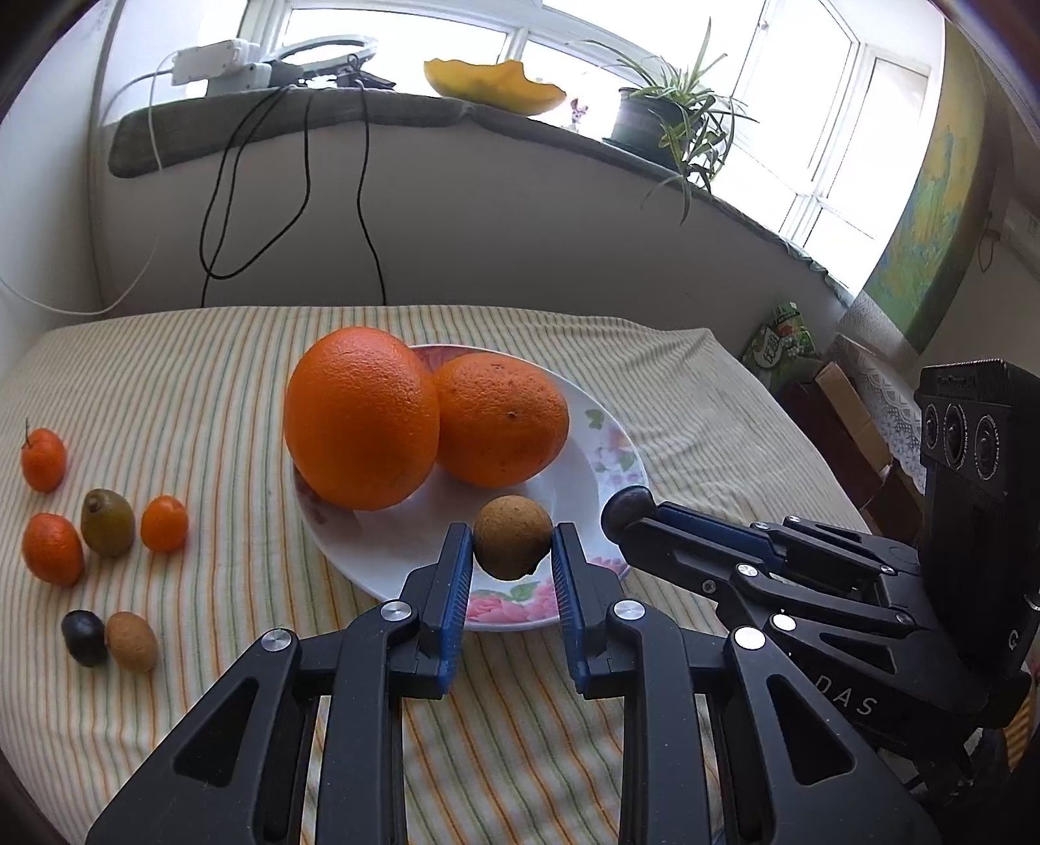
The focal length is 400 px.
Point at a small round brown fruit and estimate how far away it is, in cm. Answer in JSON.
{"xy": [512, 543], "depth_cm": 11.6}
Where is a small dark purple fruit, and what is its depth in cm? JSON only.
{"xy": [628, 507], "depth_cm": 14.9}
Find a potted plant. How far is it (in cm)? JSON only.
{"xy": [676, 124], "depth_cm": 35.7}
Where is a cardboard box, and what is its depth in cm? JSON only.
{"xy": [845, 403], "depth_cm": 60.2}
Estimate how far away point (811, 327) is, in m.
0.816
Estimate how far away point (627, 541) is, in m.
0.138
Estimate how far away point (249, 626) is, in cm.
12.3
